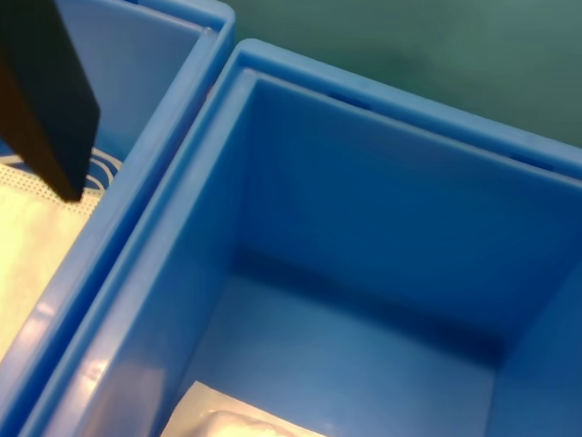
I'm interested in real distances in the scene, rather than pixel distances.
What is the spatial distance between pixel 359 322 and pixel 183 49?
6.15 inches

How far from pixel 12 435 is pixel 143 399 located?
0.071 m

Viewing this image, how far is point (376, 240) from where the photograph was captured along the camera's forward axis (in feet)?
1.070

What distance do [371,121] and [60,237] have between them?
0.170m

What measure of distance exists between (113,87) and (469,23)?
0.171 m

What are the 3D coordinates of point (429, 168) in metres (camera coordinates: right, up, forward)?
(0.052, 0.019, 0.278)

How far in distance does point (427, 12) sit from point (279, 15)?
0.272ft

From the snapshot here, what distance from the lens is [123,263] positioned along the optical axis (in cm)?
21.9

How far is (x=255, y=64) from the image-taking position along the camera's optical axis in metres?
0.268

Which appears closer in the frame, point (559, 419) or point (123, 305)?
point (123, 305)

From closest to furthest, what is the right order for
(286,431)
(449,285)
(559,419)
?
(559,419) → (286,431) → (449,285)

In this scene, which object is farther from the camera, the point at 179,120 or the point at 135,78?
the point at 135,78

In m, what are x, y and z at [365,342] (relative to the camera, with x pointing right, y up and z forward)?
(0.035, -0.059, 0.353)

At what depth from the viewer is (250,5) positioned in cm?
40.1

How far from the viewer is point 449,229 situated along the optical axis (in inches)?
11.90

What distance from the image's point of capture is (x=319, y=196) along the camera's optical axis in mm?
316

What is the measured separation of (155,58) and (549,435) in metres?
0.200

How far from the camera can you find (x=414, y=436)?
1.077 feet

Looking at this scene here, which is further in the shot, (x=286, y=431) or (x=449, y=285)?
(x=449, y=285)

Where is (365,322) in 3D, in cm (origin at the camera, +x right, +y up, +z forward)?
(3.6, -5.0, 36.0)

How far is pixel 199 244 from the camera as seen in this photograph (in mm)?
268

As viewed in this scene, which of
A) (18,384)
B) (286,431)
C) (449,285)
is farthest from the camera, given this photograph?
(449,285)

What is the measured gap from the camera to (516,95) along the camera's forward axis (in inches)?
14.78
